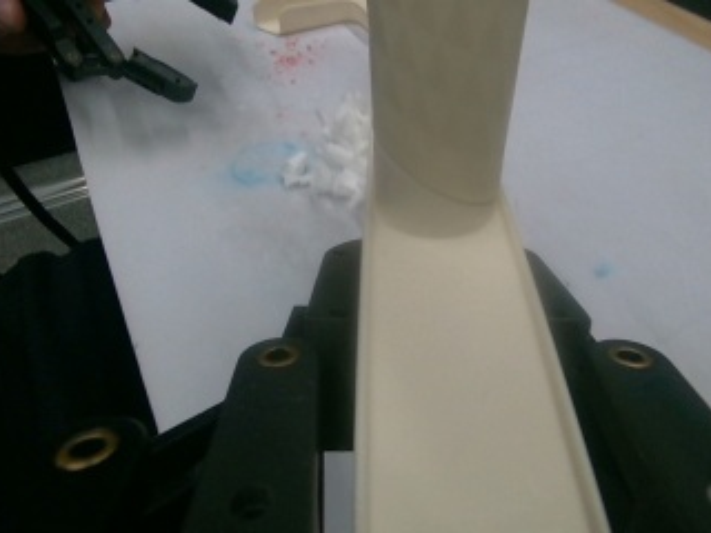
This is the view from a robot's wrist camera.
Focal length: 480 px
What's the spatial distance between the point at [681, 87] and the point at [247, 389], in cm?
approx 43 cm
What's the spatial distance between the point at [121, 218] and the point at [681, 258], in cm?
approx 32 cm
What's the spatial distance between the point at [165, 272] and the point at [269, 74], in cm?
approx 20 cm
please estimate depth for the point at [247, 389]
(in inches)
About 3 in from the camera.
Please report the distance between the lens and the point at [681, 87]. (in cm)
Depth: 36 cm.
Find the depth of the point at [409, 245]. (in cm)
The camera is 9 cm from the point at [409, 245].
